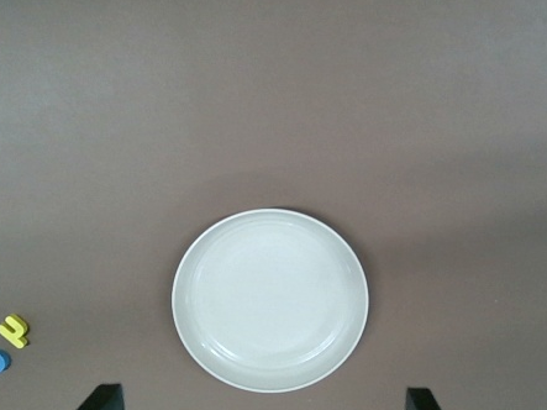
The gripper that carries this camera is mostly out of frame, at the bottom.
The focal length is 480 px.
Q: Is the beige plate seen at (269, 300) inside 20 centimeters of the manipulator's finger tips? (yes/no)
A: no
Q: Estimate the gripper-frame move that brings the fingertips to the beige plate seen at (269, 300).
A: left: 1.8 centimeters; down: 6.0 centimeters; forward: 33.5 centimeters
